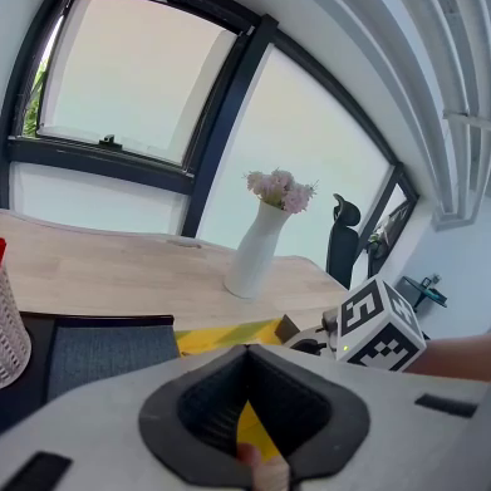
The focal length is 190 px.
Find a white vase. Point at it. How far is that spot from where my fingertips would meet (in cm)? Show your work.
Where the fingertips would meet: pixel (256, 341), depth ≈ 11.0 cm
White vase: pixel (256, 249), depth ≈ 43.3 cm
Forward = object depth − fingertip depth = 43.3 − 11.0 = 32.3 cm
Right of the fingertips ≈ 2.2 cm
Down from the fingertips ≈ -6.4 cm
Straight-line distance = √(forward² + right² + down²) = √(32.3² + 2.2² + (-6.4)²) = 33.0 cm
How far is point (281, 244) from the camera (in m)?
1.373
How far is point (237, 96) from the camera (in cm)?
69.2
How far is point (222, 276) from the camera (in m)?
0.533
